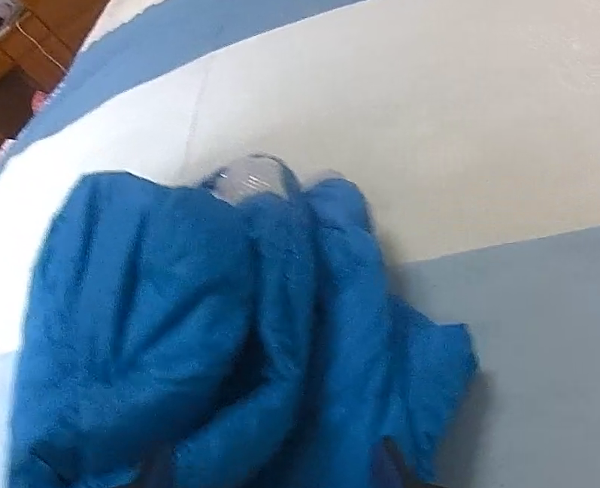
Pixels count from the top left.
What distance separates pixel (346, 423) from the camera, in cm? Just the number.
18.4
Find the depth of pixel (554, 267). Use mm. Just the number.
239
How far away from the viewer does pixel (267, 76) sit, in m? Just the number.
0.454
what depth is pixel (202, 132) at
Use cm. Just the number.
44.5
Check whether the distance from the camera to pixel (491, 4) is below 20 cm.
No
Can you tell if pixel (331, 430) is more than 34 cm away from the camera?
No
